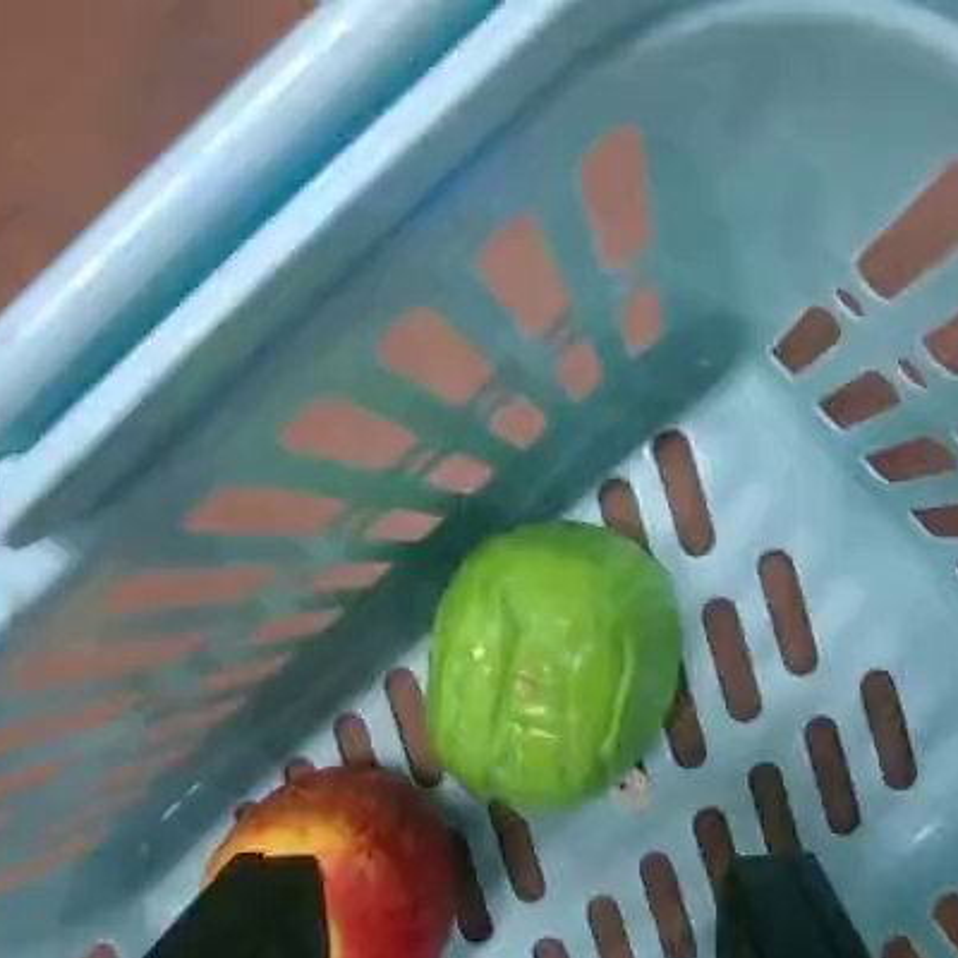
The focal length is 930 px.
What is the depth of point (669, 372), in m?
0.27
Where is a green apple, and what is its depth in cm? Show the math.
Location: (552, 667)
Endpoints: (554, 523), (554, 810)
Size in the image = 810 - 523 = 287 px
True size ≈ 6.9 cm
Distance from the camera = focal length * true size / size in the image = 930 * 6.9 / 287 = 22.4 cm
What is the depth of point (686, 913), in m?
0.29
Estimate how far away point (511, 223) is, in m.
0.13
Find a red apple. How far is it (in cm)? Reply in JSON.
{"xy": [362, 906], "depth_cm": 23.1}
